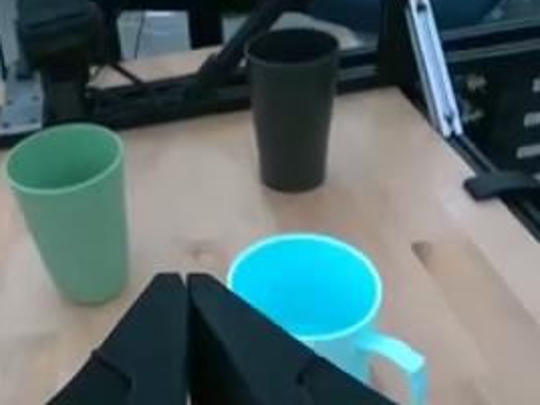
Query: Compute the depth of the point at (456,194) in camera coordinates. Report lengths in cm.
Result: 60.4
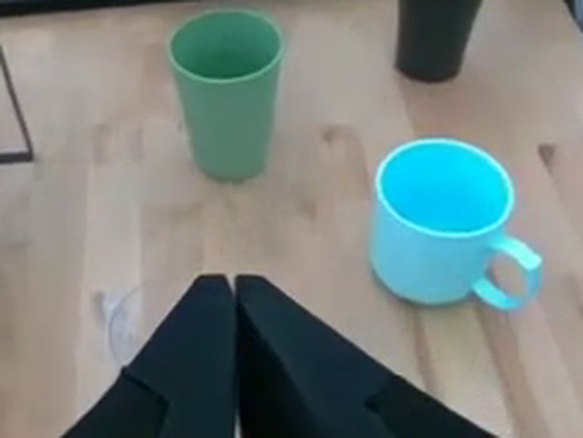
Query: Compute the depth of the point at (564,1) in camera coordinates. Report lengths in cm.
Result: 82.2
